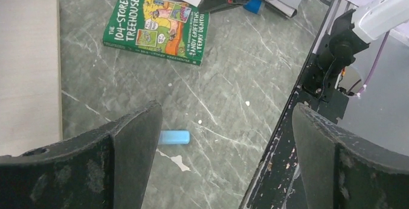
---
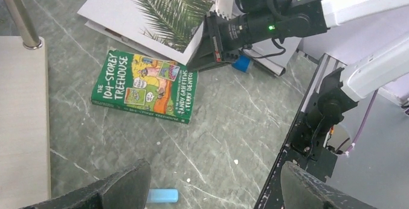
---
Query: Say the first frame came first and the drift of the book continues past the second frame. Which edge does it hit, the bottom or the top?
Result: The bottom
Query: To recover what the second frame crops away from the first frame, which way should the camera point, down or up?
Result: Down
